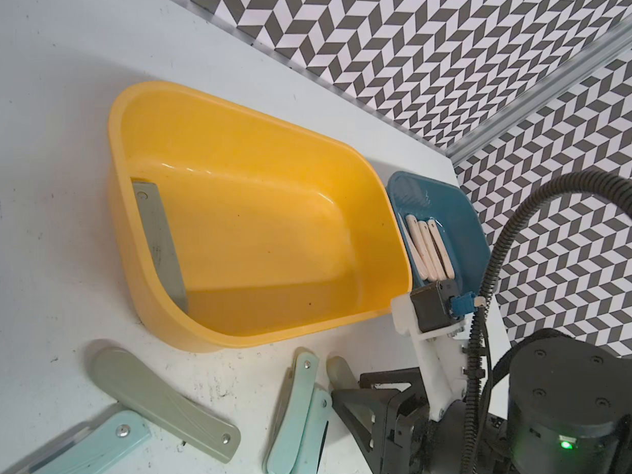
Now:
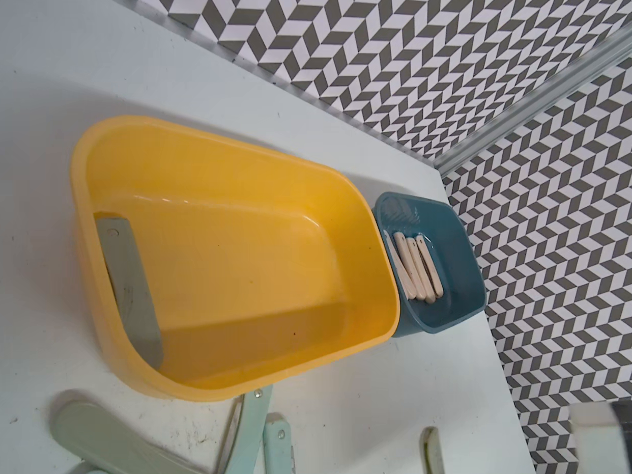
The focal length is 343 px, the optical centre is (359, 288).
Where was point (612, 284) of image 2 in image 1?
[626, 270]
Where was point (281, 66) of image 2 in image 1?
[297, 51]
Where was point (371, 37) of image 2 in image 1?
[385, 21]
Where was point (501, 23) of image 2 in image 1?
[513, 6]
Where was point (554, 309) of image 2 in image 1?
[567, 296]
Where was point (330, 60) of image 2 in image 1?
[344, 45]
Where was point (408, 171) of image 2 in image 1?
[421, 158]
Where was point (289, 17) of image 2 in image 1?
[305, 1]
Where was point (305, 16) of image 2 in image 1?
[320, 0]
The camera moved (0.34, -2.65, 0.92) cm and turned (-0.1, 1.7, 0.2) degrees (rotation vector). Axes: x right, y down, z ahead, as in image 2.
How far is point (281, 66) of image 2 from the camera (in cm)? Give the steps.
Match in image 1: (297, 51)
Lens distortion: small, but non-square pixels can throw off triangulation
Estimated depth ≈ 43.5 cm
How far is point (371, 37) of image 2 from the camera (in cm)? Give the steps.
Match in image 1: (385, 21)
Lens distortion: small, but non-square pixels can throw off triangulation
Estimated depth ≈ 43.8 cm
